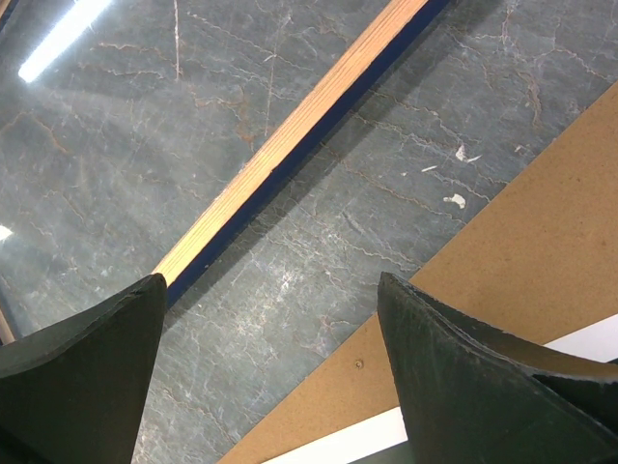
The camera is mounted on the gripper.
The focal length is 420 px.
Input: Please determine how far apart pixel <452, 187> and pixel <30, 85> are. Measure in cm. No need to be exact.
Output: 37 centimeters
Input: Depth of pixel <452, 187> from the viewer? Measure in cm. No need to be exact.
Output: 23 centimeters
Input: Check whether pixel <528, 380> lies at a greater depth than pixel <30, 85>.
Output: no
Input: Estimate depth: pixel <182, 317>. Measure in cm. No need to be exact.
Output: 27 centimeters
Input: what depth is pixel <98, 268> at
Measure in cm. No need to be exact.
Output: 30 centimeters
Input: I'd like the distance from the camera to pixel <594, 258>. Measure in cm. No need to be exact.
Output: 20 centimeters
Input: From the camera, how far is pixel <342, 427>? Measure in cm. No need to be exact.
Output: 22 centimeters
